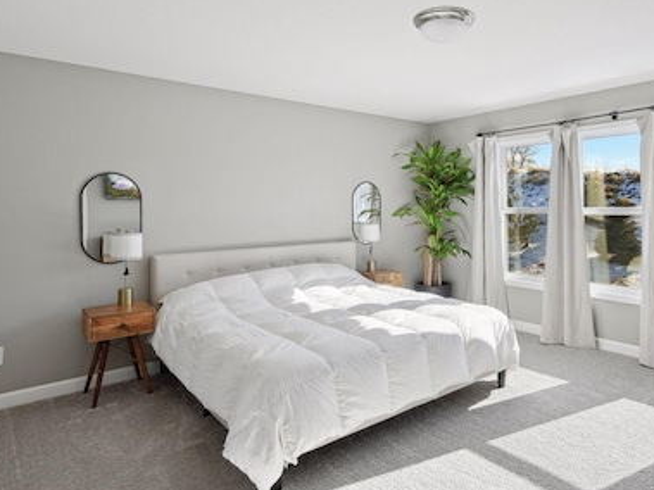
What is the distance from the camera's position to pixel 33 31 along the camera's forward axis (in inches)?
126

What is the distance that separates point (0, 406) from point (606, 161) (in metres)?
5.18

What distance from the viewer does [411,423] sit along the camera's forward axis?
10.2 ft

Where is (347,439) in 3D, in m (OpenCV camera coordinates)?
(0.14, 1.12, 2.97)

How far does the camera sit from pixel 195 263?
14.2ft

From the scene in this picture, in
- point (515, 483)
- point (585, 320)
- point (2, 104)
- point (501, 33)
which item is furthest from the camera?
point (585, 320)

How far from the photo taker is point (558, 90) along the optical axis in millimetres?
4194

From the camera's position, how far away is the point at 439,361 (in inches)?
118

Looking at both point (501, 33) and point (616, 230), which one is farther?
point (616, 230)

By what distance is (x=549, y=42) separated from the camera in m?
2.93

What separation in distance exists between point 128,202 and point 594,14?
3.55 metres

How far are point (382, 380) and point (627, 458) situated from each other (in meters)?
1.37

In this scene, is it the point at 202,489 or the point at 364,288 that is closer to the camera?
the point at 202,489

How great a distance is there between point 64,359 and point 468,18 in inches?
144

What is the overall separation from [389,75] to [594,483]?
3.07 metres

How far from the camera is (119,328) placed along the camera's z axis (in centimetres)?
370

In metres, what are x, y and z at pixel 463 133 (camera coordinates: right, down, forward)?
(1.63, -1.32, 5.57)

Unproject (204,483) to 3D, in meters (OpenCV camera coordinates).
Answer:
(-0.57, 1.16, 2.63)

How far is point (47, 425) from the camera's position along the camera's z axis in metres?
3.46

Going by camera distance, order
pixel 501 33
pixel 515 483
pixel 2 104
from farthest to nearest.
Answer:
pixel 2 104
pixel 501 33
pixel 515 483

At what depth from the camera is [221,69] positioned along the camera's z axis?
12.8 feet

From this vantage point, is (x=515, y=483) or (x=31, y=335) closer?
(x=515, y=483)

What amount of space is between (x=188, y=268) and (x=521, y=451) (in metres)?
2.88
